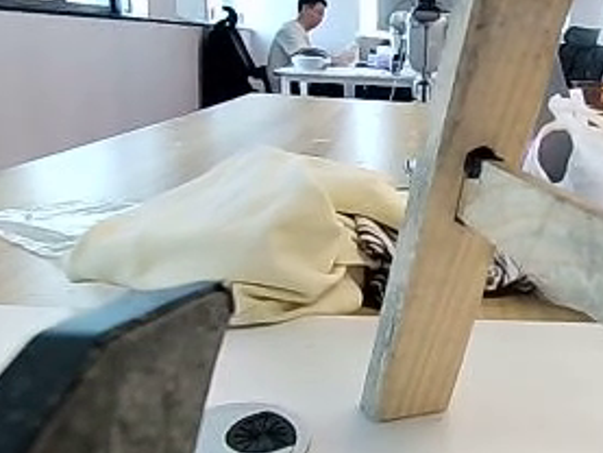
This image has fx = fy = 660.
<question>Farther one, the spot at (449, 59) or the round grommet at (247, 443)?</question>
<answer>The farther one is the round grommet at (247, 443).</answer>
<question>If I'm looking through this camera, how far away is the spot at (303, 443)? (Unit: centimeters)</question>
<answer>About 25.7 centimeters.</answer>
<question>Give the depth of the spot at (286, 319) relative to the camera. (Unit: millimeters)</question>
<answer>359 millimeters.</answer>
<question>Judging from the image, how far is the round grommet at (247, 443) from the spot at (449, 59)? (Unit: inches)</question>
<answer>The distance is about 6.3 inches.</answer>
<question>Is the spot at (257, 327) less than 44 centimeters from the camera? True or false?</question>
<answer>true</answer>
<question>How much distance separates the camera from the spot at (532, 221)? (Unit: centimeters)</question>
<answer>Looks like 17.3 centimeters.</answer>
